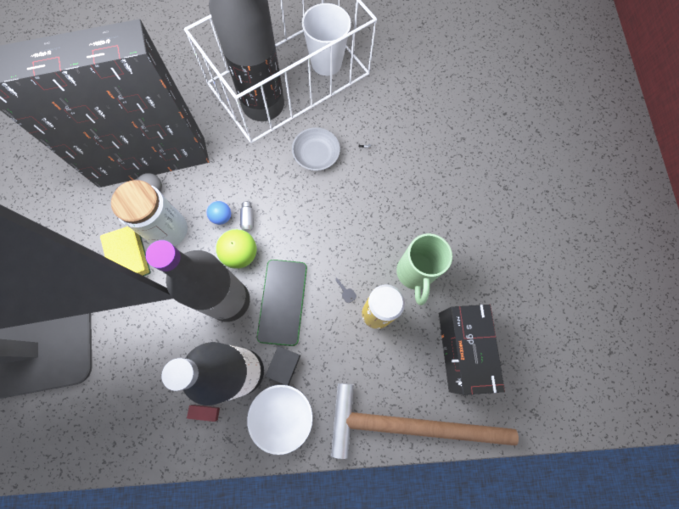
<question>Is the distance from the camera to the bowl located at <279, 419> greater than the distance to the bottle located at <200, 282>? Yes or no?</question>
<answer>yes</answer>
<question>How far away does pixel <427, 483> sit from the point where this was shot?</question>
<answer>138.8 cm</answer>
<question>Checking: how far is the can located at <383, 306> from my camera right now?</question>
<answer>58.3 cm</answer>
